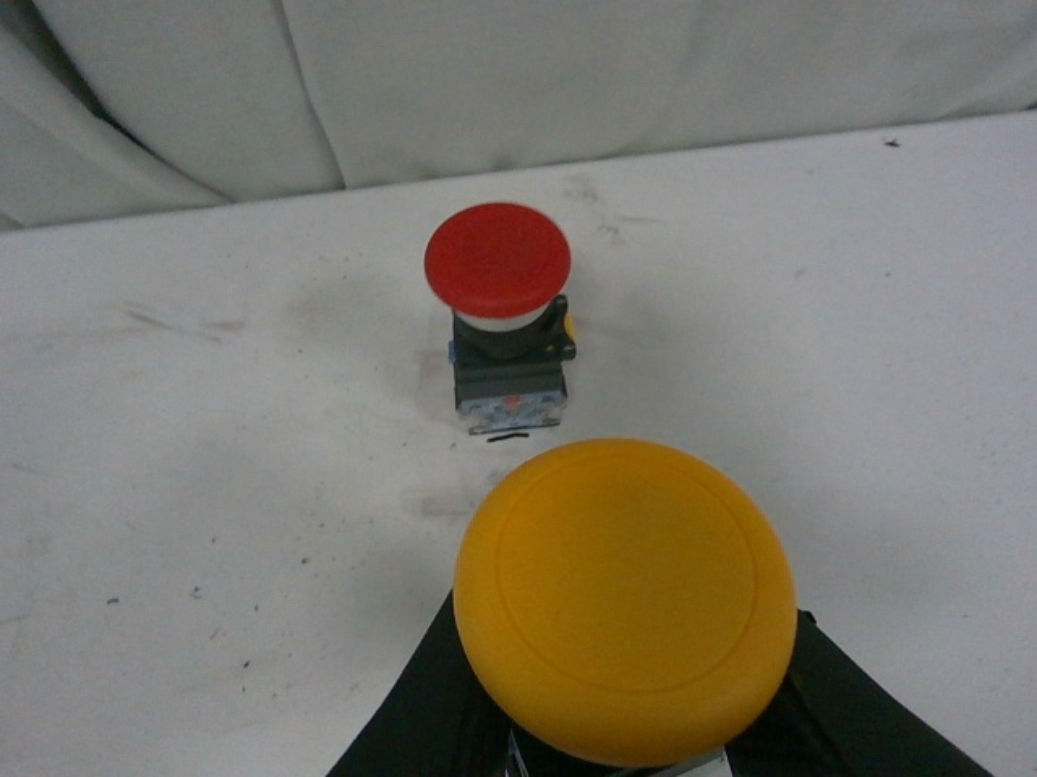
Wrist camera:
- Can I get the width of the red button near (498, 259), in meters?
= 0.037
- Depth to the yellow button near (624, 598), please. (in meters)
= 0.067
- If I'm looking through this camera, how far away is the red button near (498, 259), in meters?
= 0.168
